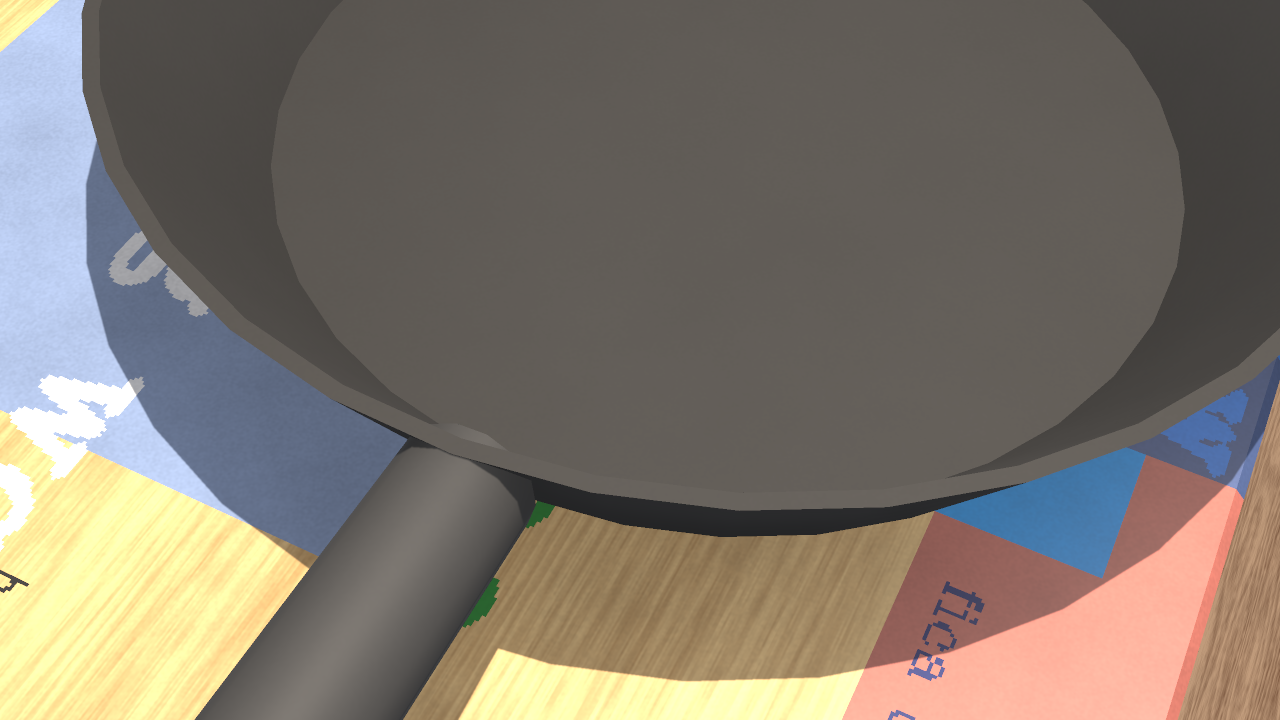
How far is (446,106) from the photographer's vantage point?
13.07 inches

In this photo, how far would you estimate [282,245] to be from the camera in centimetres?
30.5

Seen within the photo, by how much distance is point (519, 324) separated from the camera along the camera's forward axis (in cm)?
29.6

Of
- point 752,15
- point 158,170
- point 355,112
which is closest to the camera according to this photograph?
point 158,170

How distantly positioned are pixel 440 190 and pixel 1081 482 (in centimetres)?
13.5

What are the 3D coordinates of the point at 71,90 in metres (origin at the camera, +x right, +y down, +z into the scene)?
(-0.121, -0.057, 0.338)

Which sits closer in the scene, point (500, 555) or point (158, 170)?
point (500, 555)

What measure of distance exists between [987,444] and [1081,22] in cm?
12.1

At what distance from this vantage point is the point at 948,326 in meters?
0.298

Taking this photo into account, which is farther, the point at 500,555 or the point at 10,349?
the point at 10,349

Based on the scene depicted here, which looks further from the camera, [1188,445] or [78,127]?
[78,127]

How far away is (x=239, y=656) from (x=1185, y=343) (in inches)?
6.62

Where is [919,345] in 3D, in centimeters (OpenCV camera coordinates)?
(5.2, -0.3, 29.5)

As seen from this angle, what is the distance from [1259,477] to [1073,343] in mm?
1051

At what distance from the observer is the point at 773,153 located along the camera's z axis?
12.82 inches

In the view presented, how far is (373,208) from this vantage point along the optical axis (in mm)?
313

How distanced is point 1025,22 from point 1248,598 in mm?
949

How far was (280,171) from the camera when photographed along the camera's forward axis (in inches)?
12.56

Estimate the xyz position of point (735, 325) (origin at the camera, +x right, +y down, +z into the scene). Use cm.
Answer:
(1.8, -0.6, 29.7)

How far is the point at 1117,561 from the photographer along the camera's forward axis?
27.2cm

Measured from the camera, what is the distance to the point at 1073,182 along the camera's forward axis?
1.058ft

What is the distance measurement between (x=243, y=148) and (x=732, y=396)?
0.109 meters

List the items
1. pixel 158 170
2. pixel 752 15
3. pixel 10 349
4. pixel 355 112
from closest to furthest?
pixel 158 170 → pixel 10 349 → pixel 355 112 → pixel 752 15
